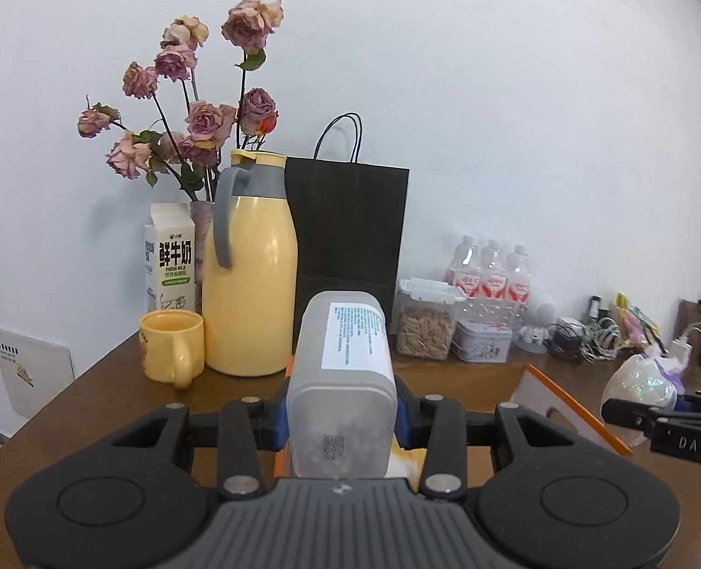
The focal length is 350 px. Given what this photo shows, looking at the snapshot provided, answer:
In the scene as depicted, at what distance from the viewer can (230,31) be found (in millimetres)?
334

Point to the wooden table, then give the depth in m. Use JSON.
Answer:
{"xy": [96, 397], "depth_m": 0.337}

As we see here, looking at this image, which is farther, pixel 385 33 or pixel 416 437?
pixel 385 33

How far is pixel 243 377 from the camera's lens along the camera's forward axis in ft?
1.520

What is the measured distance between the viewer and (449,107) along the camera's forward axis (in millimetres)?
650

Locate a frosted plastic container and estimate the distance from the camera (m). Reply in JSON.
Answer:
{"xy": [341, 383], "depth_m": 0.109}

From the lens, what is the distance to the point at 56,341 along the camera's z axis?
0.699m

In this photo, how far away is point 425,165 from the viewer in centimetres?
67.3

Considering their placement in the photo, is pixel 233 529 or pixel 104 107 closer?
pixel 233 529

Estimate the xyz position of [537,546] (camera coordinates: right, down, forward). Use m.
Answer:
(0.031, 0.042, 0.037)

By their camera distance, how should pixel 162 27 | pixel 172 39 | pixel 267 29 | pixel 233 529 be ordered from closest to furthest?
pixel 233 529, pixel 267 29, pixel 172 39, pixel 162 27

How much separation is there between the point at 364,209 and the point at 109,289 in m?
0.625

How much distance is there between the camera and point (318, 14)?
58.8cm

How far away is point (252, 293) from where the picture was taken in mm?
448

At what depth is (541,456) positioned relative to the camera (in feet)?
0.206

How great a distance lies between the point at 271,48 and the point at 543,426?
2.582 ft

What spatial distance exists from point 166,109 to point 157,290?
16.61 inches

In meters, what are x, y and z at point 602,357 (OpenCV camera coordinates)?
(0.622, 0.172, 0.671)

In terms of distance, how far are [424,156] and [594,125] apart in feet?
1.667
